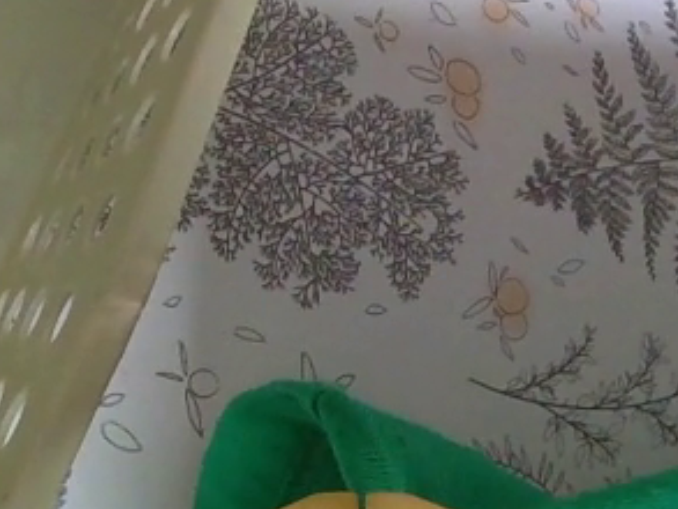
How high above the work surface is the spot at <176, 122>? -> 0.082 m
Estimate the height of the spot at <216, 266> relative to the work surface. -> 0.000 m
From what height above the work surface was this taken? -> 0.197 m
